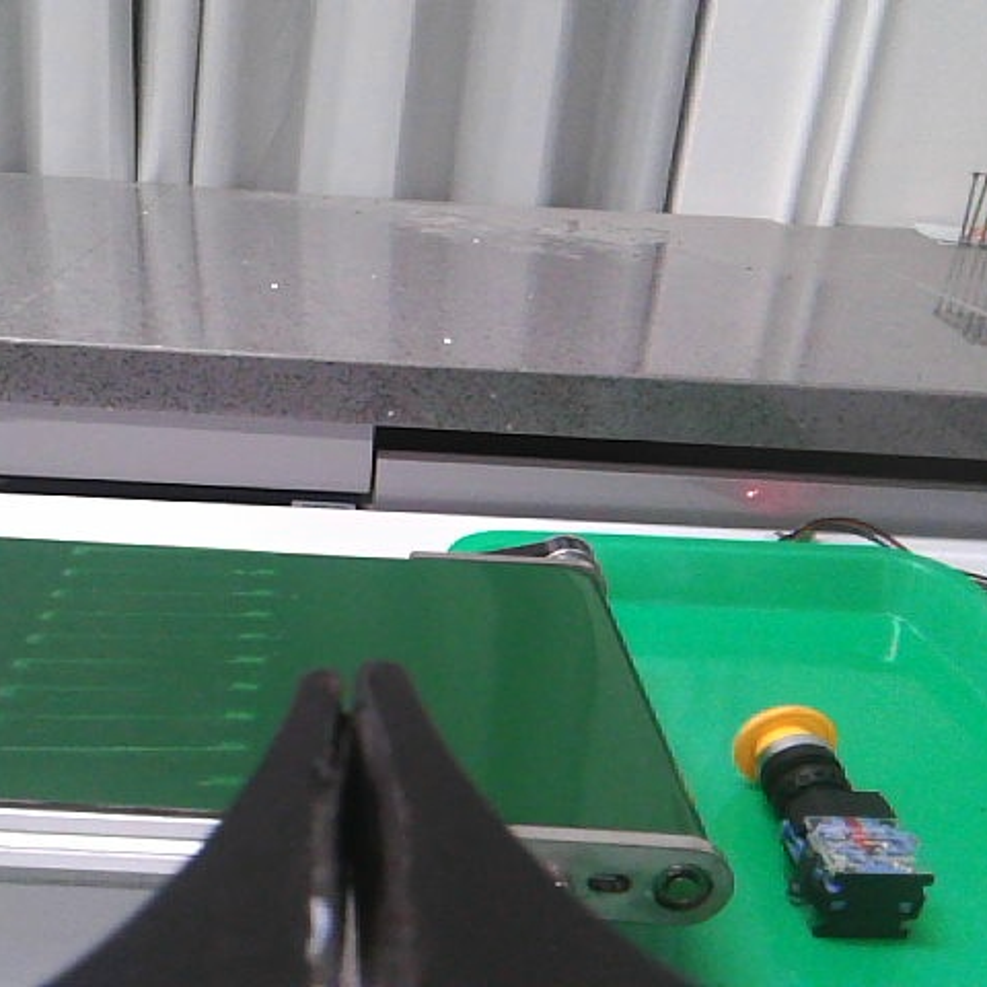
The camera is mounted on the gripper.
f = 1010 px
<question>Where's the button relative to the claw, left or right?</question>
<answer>Right!</answer>
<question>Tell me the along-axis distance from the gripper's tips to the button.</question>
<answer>19.1 centimetres from the fingertips.</answer>
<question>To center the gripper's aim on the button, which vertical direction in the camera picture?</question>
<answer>Looks like down.</answer>
